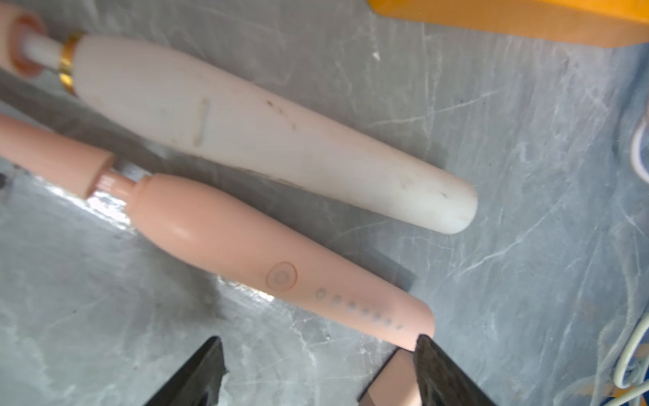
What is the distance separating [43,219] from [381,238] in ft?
0.410

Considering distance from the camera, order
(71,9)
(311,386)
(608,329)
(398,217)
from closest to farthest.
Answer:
1. (71,9)
2. (398,217)
3. (311,386)
4. (608,329)

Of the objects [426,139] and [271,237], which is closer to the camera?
[271,237]

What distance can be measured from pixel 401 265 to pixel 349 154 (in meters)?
0.078

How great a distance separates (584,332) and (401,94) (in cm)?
31.8

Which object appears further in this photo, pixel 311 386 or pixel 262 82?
pixel 311 386

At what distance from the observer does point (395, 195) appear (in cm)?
9.2

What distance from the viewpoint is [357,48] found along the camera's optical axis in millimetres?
93

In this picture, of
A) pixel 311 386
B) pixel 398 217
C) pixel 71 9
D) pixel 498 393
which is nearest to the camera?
pixel 71 9

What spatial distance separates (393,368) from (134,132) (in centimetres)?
16.3

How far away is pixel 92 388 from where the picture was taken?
9.6cm

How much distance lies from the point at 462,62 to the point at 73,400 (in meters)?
0.204

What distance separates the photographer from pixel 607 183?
0.601ft

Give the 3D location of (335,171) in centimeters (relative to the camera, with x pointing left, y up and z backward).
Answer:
(-0.3, 1.0, -8.2)

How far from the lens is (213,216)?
0.074 m

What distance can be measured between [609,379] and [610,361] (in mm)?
48

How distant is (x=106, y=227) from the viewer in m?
0.082

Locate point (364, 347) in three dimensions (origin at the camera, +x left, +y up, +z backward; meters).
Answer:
(-0.023, -0.079, -0.145)

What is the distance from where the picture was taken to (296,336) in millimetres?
124

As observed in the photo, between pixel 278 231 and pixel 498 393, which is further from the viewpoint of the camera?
pixel 498 393

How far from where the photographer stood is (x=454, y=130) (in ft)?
0.395

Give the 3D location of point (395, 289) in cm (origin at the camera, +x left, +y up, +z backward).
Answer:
(-3.2, -3.7, -11.3)

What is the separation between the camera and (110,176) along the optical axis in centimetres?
6.6
